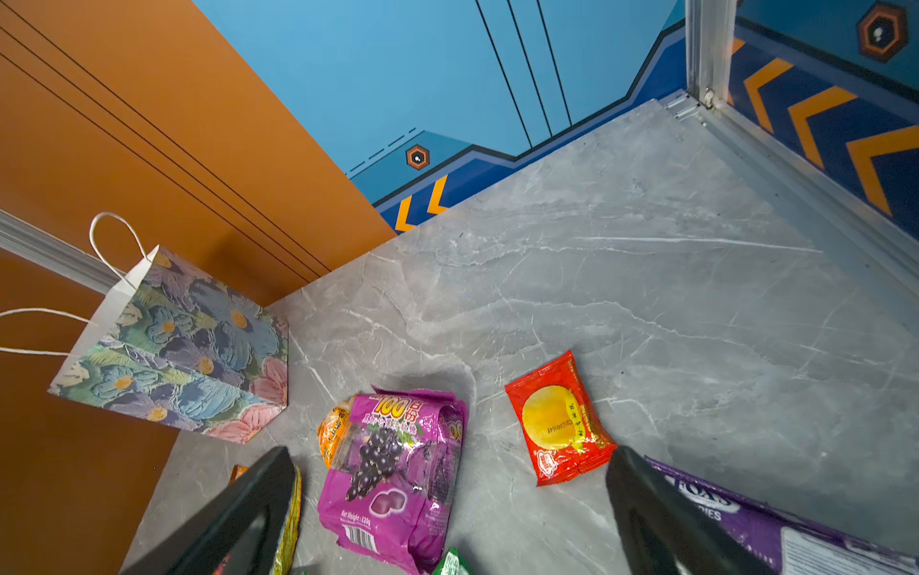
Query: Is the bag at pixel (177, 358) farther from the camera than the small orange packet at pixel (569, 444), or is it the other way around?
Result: The bag, by depth.
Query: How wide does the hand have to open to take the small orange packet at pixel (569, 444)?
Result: 7.4 cm
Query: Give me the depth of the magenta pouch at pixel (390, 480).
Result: I'd say 34.2 cm.
